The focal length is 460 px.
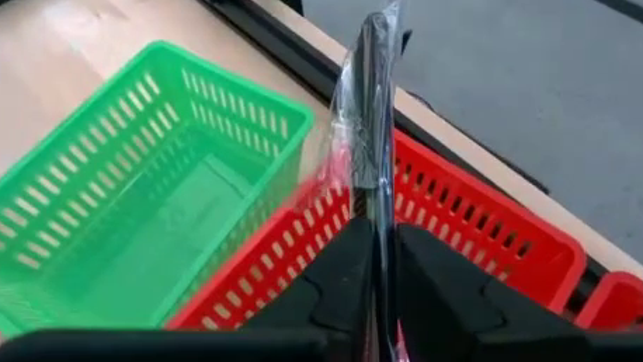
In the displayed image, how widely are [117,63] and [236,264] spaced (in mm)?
221

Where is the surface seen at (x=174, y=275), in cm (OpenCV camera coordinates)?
(-7.9, 5.1, 25.1)

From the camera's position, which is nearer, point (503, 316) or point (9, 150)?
point (503, 316)

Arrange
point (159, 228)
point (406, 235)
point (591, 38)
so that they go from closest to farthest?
1. point (406, 235)
2. point (159, 228)
3. point (591, 38)

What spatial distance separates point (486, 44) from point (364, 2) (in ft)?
1.473

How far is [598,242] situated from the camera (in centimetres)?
22.3

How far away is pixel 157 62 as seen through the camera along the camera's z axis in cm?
26.4

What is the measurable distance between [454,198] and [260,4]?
21.9 centimetres

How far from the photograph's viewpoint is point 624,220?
3.647 ft

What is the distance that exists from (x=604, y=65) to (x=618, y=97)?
0.129 metres

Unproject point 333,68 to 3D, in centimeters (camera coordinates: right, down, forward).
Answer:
(0.8, -7.5, 30.0)

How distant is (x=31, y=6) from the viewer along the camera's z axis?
0.378 m

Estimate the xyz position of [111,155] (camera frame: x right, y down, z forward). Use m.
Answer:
(-0.121, -0.015, 0.267)

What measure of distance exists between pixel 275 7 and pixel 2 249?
23.2 centimetres

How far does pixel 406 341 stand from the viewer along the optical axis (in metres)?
0.094

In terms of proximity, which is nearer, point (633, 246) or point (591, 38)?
point (633, 246)

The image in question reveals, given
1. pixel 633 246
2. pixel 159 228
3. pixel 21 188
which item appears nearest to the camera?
pixel 21 188

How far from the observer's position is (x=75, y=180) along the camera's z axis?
0.254 meters

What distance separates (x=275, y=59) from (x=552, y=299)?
0.761ft

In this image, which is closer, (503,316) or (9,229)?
(503,316)

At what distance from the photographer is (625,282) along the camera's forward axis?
174 mm

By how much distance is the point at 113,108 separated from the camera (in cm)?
25.8

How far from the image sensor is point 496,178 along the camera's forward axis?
24.6 centimetres
